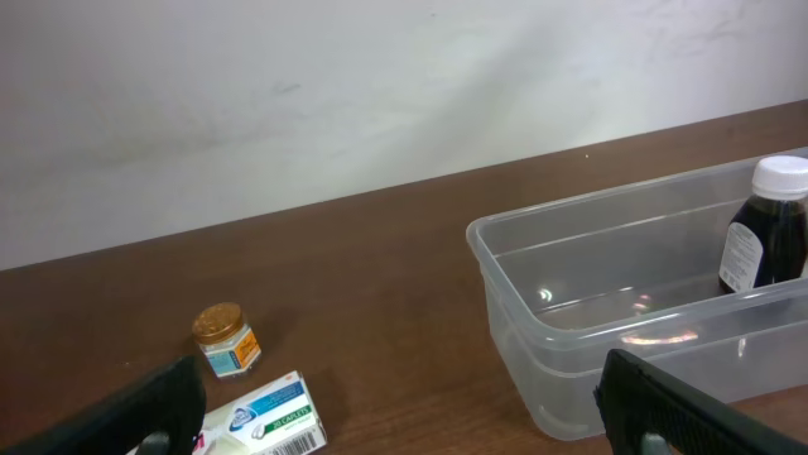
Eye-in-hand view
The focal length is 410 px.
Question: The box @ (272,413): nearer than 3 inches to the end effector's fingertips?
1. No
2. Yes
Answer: 1

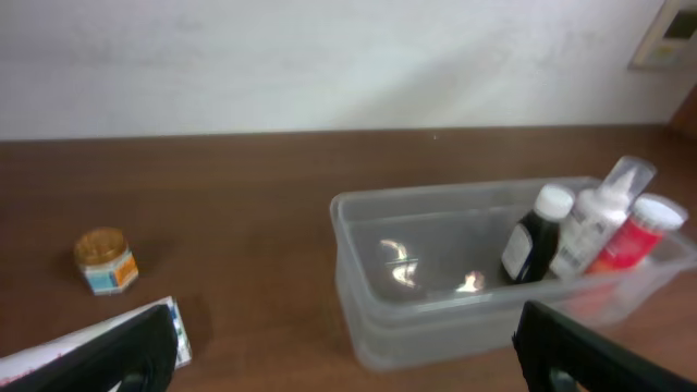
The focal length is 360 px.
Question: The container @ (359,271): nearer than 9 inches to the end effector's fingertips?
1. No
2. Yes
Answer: 2

